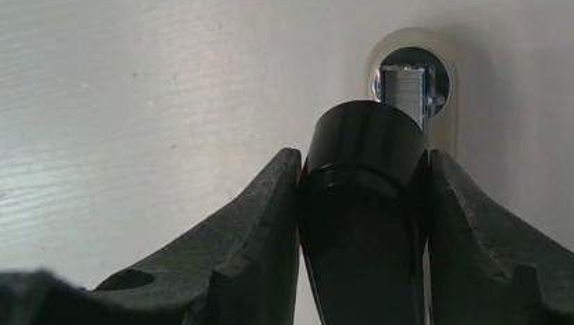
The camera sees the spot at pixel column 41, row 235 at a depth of 30.2 cm.
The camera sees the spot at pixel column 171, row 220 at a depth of 27.6 cm.
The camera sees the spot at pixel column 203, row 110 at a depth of 26.6 cm.
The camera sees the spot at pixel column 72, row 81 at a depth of 29.0 cm.
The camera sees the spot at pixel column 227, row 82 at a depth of 26.1 cm.
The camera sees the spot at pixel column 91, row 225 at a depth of 29.2 cm.
